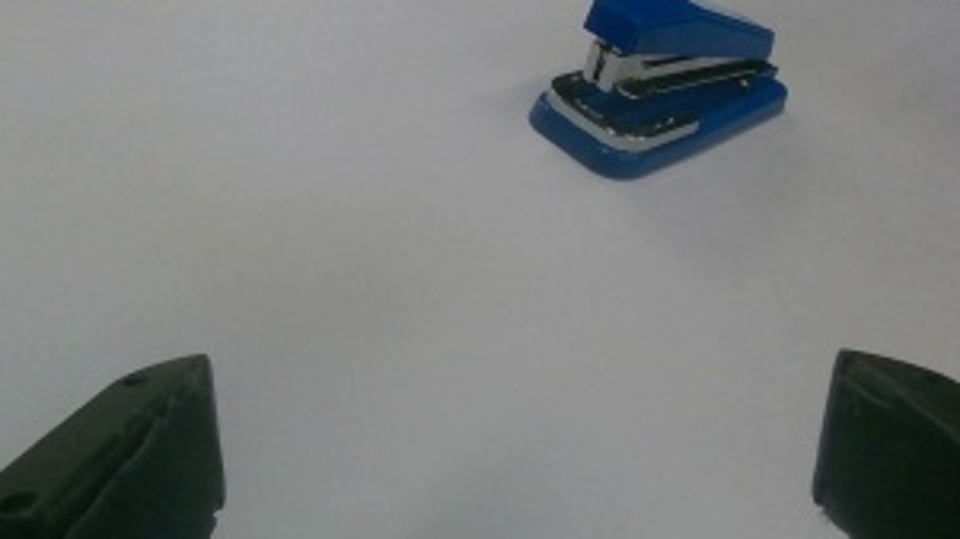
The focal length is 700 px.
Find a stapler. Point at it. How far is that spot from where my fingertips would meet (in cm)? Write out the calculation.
Where the fingertips would meet: pixel (509, 387), depth ~ 11.4 cm
Stapler: pixel (677, 87), depth ~ 28.4 cm
Ahead = object depth - fingertip depth = 28.4 - 11.4 = 17.0 cm
Right of the fingertips ~ 8.4 cm
Down from the fingertips ~ -11.2 cm
Straight-line distance = sqrt(ahead**2 + right**2 + down**2) = sqrt(17.0**2 + 8.4**2 + (-11.2)**2) = 22.0 cm
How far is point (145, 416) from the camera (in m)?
0.08
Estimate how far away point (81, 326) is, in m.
0.19
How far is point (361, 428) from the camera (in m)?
0.18
